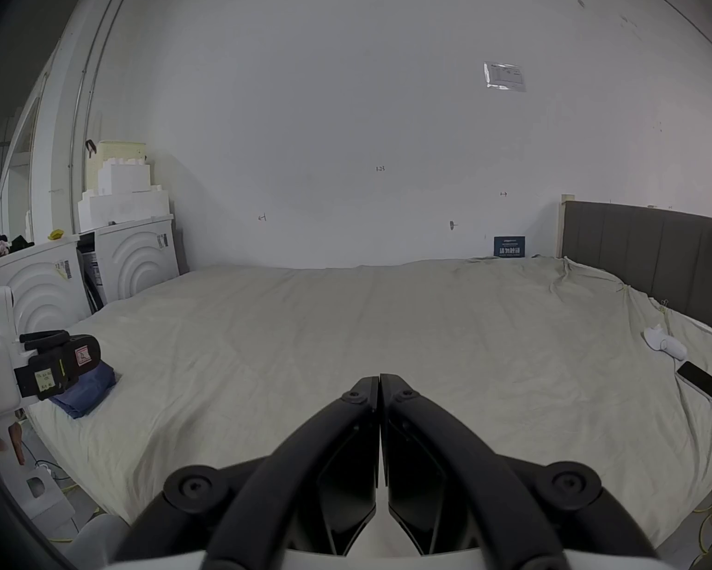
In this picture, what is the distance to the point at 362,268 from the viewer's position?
119.6 centimetres

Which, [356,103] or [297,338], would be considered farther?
[356,103]

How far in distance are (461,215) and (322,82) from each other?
3.219 feet

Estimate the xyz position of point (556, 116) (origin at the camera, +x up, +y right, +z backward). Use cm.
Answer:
(86.6, 102.4, -89.4)

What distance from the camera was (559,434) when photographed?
25.8 cm

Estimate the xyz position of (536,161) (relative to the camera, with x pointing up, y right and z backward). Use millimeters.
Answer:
(611, 894, -1002)

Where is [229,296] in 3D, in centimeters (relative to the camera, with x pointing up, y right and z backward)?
(-4.9, -46.8, -90.6)

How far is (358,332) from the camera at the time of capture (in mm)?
621

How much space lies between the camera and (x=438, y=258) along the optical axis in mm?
1245

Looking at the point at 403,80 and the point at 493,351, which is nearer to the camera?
the point at 493,351

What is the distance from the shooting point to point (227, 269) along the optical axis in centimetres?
133.7

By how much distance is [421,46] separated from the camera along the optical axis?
35.94 inches

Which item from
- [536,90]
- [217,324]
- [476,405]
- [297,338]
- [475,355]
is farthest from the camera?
[536,90]

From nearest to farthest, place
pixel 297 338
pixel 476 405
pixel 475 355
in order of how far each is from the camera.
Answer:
pixel 476 405 → pixel 475 355 → pixel 297 338

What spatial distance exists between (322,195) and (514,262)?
96.7 centimetres

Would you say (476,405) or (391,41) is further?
(391,41)

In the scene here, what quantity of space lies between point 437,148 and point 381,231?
489 mm

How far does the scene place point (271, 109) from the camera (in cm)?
114.1

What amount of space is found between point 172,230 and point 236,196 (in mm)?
585

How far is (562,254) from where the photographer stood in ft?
3.272

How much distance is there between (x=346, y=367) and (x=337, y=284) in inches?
20.37

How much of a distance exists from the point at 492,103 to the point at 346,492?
1.455 meters

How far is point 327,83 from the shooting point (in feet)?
3.467
